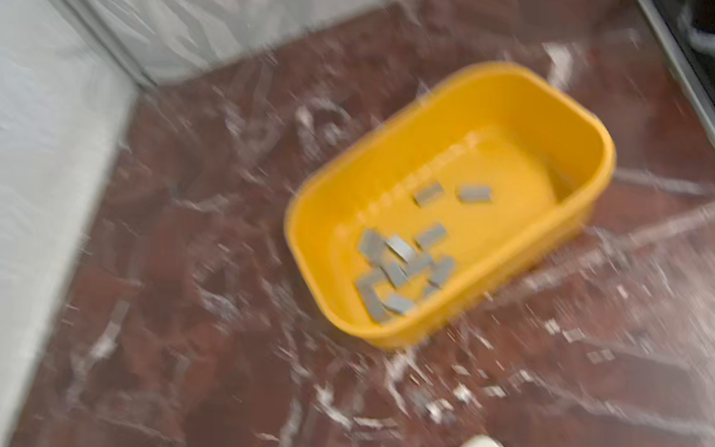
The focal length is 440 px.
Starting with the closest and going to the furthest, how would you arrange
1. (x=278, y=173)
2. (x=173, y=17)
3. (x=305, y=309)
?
(x=305, y=309) < (x=278, y=173) < (x=173, y=17)

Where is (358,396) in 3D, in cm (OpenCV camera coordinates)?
(0.1, 13.2, 35.6)

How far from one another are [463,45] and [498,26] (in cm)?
4.4

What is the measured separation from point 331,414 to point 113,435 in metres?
0.229

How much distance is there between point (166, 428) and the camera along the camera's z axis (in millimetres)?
401

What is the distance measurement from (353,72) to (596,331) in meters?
0.405

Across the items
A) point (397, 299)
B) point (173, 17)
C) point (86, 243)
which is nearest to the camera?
point (397, 299)

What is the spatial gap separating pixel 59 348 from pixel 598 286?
0.565 m

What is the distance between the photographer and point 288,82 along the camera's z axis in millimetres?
622

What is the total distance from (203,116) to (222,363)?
0.373m

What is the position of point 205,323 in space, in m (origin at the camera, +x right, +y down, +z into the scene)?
(-0.156, 0.097, 0.450)

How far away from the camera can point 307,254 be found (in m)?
0.385

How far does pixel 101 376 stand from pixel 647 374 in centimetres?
50.0

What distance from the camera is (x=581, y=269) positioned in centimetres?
34.9

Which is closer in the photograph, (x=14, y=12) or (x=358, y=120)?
(x=358, y=120)

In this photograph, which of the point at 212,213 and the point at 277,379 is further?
the point at 212,213

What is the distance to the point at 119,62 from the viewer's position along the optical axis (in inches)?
30.51

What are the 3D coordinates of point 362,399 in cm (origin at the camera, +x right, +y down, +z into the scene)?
(0.3, 13.4, 35.3)

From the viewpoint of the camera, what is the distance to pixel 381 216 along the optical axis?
1.436 feet

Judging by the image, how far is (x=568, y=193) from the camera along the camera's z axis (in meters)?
0.380

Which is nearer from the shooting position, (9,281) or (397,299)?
(397,299)

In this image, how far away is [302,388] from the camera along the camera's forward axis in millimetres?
376

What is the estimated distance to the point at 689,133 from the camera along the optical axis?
378mm
